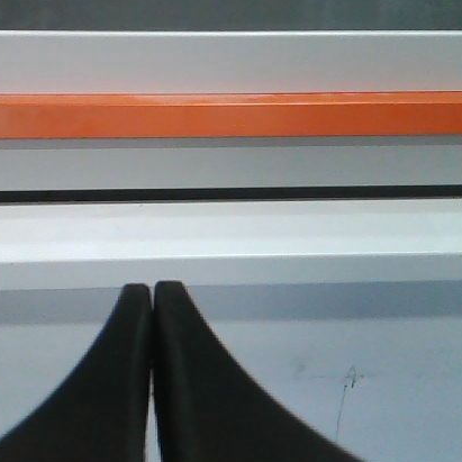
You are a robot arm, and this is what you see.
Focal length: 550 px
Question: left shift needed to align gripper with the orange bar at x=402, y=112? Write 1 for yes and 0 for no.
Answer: 0

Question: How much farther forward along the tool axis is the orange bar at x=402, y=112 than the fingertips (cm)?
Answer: 21.7 centimeters along the approach axis.

